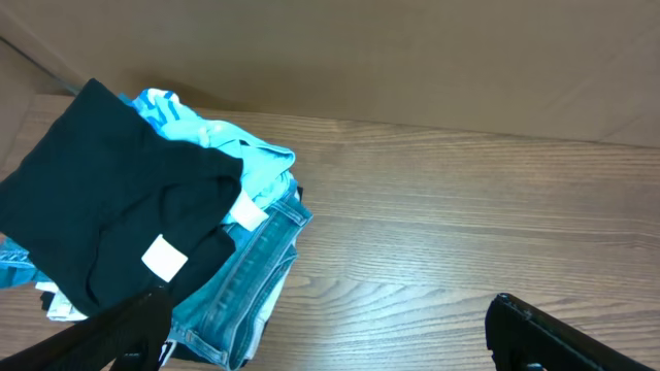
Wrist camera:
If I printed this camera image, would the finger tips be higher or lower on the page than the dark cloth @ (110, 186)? Lower.
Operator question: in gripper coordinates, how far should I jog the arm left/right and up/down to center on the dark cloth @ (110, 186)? Left by 20.5 cm and down by 6.4 cm.
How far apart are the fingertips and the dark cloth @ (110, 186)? ~29.9 cm.
